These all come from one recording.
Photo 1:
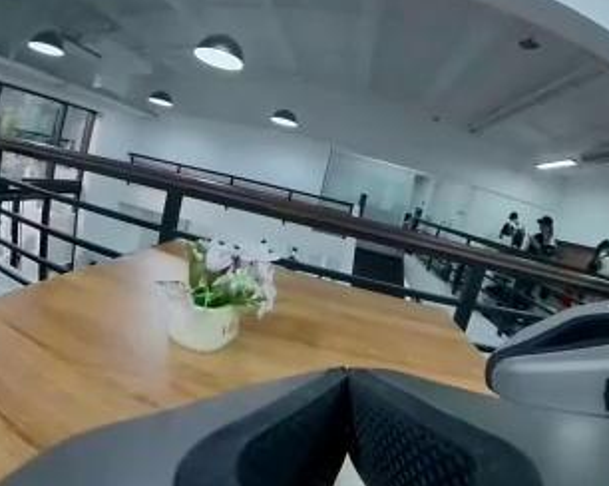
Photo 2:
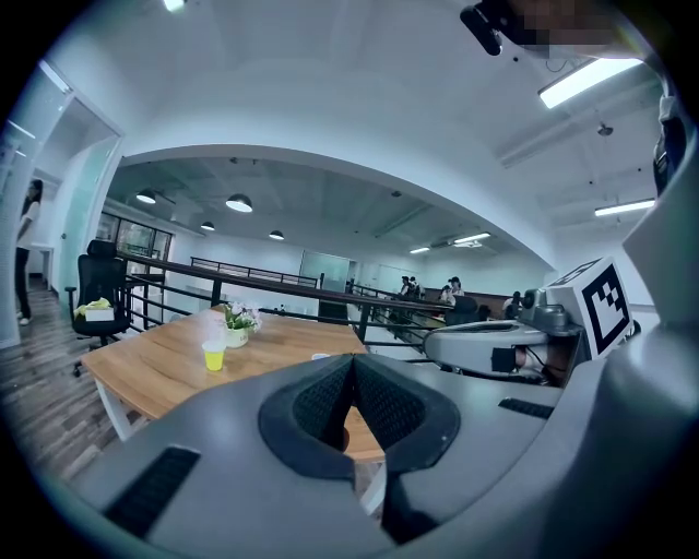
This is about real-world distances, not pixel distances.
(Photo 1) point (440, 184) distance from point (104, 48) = 6.58 m
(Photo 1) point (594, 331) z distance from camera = 0.14 m
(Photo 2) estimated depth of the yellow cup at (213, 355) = 0.39 m
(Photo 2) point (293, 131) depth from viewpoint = 1.27 m
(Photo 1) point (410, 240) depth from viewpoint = 1.12 m
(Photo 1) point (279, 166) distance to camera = 5.75 m
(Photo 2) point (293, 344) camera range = 0.76 m
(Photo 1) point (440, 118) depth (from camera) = 5.09 m
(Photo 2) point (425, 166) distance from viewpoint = 1.58 m
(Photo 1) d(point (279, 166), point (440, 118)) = 3.29 m
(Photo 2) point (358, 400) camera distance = 0.09 m
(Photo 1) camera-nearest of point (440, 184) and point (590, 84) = point (590, 84)
